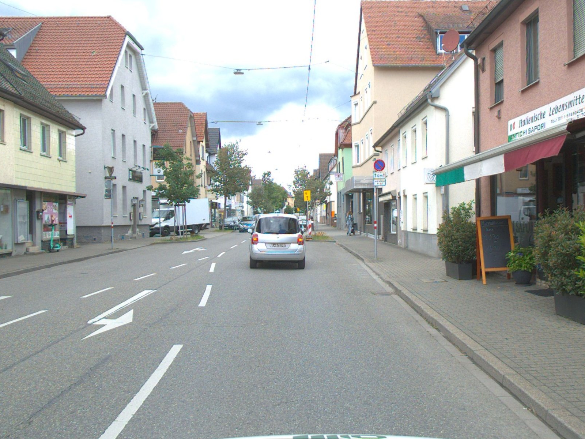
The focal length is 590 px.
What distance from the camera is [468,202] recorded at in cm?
1944

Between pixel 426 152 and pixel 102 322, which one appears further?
pixel 426 152

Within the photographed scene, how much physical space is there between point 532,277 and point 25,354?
8.83 metres

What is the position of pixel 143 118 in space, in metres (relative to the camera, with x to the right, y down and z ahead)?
(-10.74, -6.92, 42.74)

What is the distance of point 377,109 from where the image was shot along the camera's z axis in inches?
1402

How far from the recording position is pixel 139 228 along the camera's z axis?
41.8 metres

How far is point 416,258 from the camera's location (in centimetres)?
1973

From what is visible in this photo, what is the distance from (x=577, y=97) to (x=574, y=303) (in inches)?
149

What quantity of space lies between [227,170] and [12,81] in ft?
123

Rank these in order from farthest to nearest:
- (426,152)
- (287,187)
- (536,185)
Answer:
1. (287,187)
2. (426,152)
3. (536,185)

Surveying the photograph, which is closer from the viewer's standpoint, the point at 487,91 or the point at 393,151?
the point at 487,91

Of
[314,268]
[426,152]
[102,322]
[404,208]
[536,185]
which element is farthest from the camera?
[404,208]

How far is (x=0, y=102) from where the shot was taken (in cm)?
2209

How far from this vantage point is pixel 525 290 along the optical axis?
10973mm

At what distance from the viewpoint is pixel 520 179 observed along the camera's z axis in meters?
14.9

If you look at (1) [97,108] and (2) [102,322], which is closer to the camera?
(2) [102,322]

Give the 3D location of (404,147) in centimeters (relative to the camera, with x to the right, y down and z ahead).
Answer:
(491, -296, 2557)

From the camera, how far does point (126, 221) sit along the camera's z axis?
3821cm

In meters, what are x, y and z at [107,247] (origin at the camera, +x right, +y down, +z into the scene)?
(-9.72, 1.38, 31.37)

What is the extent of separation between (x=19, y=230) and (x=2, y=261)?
8.71 ft

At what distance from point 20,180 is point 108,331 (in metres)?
18.0

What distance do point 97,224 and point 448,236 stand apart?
2503 centimetres

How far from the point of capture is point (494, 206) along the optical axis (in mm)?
14178
